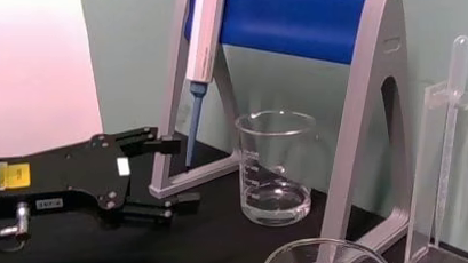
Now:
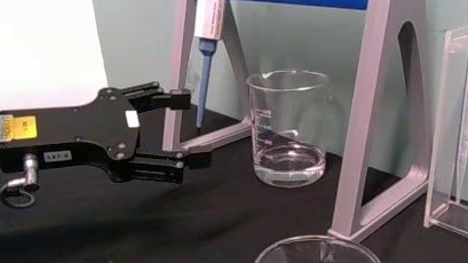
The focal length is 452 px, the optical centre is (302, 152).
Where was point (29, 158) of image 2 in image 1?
[21, 206]
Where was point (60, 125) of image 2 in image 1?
[52, 172]
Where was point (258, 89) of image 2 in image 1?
[246, 132]
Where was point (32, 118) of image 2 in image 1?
[26, 166]
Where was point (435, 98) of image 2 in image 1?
[416, 146]
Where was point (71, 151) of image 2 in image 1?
[63, 199]
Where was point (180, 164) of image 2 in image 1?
[168, 212]
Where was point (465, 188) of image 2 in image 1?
[443, 232]
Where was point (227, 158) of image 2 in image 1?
[214, 194]
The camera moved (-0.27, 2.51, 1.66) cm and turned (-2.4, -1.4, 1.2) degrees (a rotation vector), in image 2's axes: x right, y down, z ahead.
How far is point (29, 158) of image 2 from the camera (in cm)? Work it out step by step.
Same point in image 1: (21, 206)
Lens distortion: small
Corrected for the turn = (21, 206) rotated by (2.4, 1.4, -1.2) degrees = (38, 192)
Shift in y = 192 - 158 = 34 px
Pixels from centre = 192 - 152 = 40 px
Depth = (focal length * move down - pixels from centre * move ahead) / shift = (452 * 2.51 - 40 * 1.66) / 34 = (1134.52 - 66.4) / 34 = 1068.12 / 34 = 31.4 cm
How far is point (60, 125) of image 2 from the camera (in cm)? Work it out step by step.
Same point in image 1: (52, 172)
Lens distortion: small
Corrected for the turn = (52, 172) rotated by (2.4, 1.4, -1.2) degrees = (67, 158)
Shift in y = 158 - 125 = 33 px
Pixels from centre = 158 - 152 = 6 px
Depth = (focal length * move down - pixels from centre * move ahead) / shift = (452 * 2.51 - 6 * 1.66) / 33 = (1134.52 - 9.96) / 33 = 1124.56 / 33 = 34.1 cm
